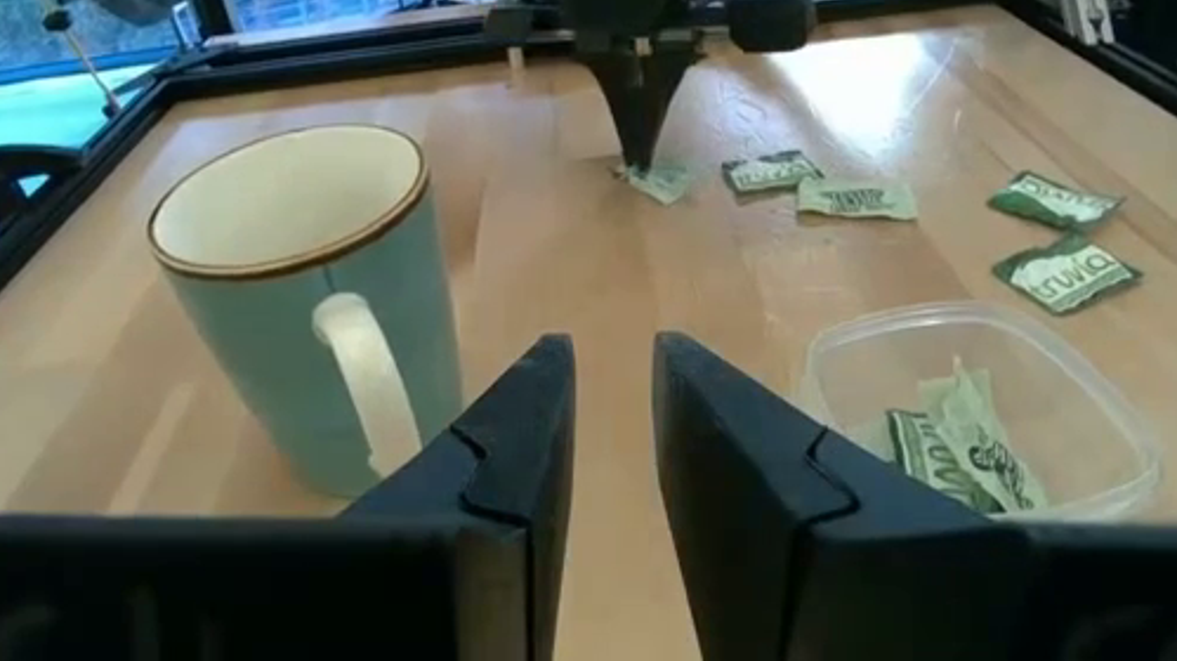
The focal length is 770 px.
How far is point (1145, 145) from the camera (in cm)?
43.3
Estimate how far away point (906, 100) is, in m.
0.513
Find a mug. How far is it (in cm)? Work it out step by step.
Pixel: (291, 227)
Opposite edges: (222, 367), (434, 231)
Size in the image = √((434 - 222)² + (367 - 231)²) = 252 px
Actual size ≈ 8.4 cm
Depth = focal length × actual size / size in the image = 770 × 8.4 / 252 = 25.7 cm
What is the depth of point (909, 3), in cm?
64.5
